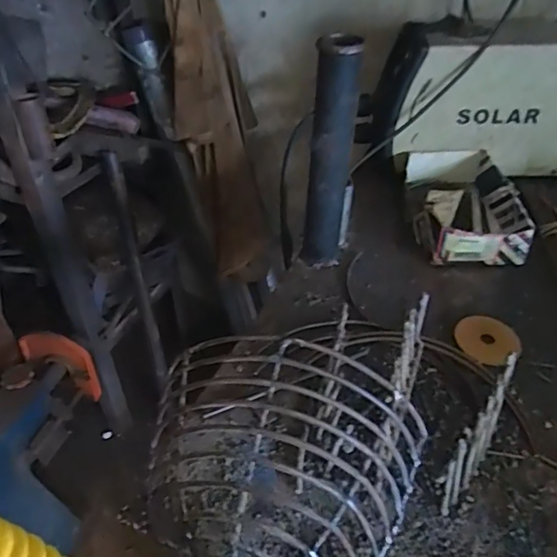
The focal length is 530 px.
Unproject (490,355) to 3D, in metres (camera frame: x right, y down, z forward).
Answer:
(0.249, 0.091, 0.629)

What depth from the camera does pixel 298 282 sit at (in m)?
0.738

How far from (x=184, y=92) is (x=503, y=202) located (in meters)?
0.678

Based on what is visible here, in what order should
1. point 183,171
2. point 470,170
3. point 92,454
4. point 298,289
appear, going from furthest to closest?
point 92,454, point 183,171, point 470,170, point 298,289

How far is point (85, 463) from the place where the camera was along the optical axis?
5.243ft

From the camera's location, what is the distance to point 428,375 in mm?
603

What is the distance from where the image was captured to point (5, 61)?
107.9cm

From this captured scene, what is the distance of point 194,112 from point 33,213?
0.403 metres

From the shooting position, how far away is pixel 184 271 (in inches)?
67.98

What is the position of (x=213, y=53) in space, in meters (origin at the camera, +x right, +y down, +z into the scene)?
(-0.128, -0.446, 1.058)

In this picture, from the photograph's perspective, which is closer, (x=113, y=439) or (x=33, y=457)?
(x=33, y=457)

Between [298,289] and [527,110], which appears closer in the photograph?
[298,289]

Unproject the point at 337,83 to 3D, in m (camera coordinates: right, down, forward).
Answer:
(0.065, -0.217, 0.597)

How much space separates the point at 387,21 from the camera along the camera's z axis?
1.135 metres

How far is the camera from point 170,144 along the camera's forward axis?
1291 millimetres

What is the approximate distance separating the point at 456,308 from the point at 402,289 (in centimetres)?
7.4

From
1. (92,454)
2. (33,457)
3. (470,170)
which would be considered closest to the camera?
(470,170)

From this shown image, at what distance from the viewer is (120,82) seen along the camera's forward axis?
146.0 cm

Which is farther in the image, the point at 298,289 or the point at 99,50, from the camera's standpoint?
the point at 99,50

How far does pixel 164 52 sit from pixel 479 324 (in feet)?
2.804

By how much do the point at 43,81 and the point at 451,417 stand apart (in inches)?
51.72

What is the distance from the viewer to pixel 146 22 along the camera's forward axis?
129.3 cm

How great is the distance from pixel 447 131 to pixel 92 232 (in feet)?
3.305
